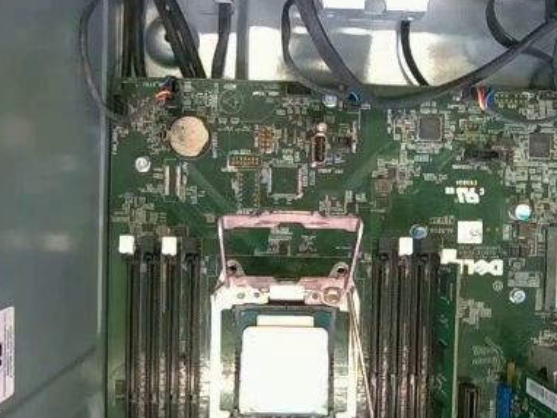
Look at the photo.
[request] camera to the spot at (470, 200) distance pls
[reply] Approx. 300 millimetres
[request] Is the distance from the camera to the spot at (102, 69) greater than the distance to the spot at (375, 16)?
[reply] Yes
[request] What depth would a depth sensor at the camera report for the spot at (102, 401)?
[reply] Approx. 298 millimetres
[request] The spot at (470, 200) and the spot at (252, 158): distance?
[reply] Approx. 116 millimetres
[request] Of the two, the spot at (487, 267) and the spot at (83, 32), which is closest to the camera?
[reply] The spot at (83, 32)
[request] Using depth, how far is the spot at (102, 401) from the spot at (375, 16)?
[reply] Approx. 229 millimetres
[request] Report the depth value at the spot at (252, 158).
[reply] Approx. 299 millimetres
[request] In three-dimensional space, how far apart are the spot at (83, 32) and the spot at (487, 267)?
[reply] Approx. 228 millimetres
